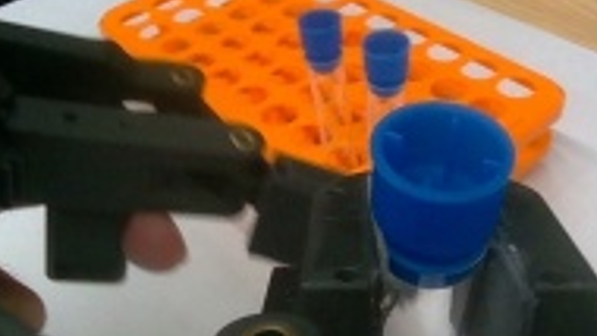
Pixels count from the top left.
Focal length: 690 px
Query: How far away does the spot at pixel (x=108, y=45) sit from the point where this was shot?
Result: about 16.2 centimetres
Query: If you measured from the camera, would the spot at pixel (x=124, y=64) or the spot at pixel (x=582, y=120) be closer?
Result: the spot at pixel (x=124, y=64)
Query: From this vantage point, how far off is the spot at pixel (x=10, y=42)?
Result: about 15.0 centimetres
Query: What distance separates the spot at pixel (x=579, y=58) from the spot at pixel (x=369, y=80)?
Result: about 23.0 centimetres
